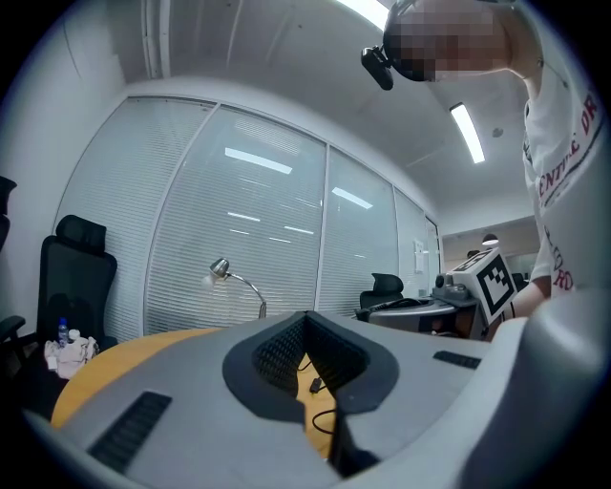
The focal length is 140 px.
Find the depth of the point at 389,164. In inches, please. Format: JSON
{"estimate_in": 72.1}
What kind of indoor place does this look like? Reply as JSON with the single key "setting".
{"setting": "office"}
Which is at less depth: the lamp at 221,266 or the point at 224,292? Format: JSON
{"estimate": "lamp at 221,266"}
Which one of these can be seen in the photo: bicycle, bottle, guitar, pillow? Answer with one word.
Bottle
distance the point at 324,241 and the point at 389,164
In inches, please. Format: JSON
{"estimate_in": 70.6}
what is distance between the point at 410,151 and the lamp at 221,266
In inches, please. Format: JSON
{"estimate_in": 127.1}
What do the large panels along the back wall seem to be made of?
They seem to be made of glass.
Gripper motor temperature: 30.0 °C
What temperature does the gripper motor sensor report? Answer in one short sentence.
The gripper motor temperature is 30.0 °C.
